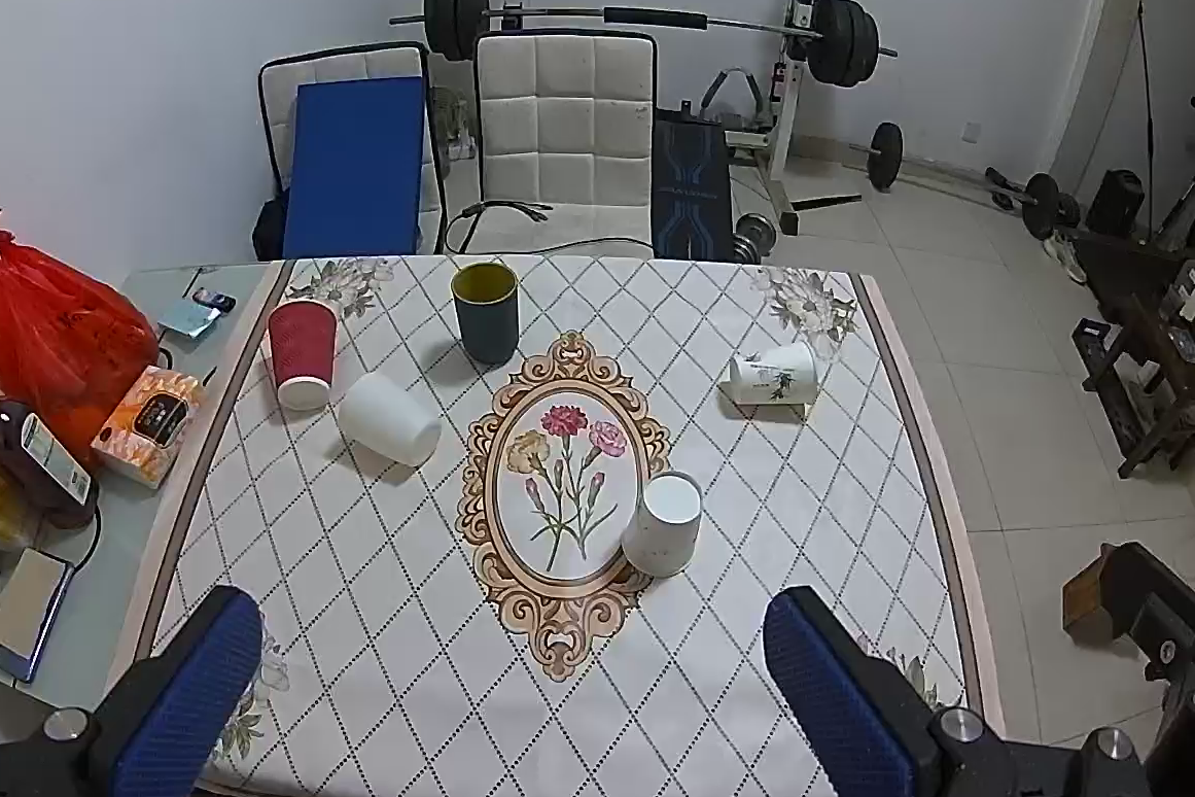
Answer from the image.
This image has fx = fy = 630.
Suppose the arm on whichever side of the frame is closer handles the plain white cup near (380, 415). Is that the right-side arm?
no
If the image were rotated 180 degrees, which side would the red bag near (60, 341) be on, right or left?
right
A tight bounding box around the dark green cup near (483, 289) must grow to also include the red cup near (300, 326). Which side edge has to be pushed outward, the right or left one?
left
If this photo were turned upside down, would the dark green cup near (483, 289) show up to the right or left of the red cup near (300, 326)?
left
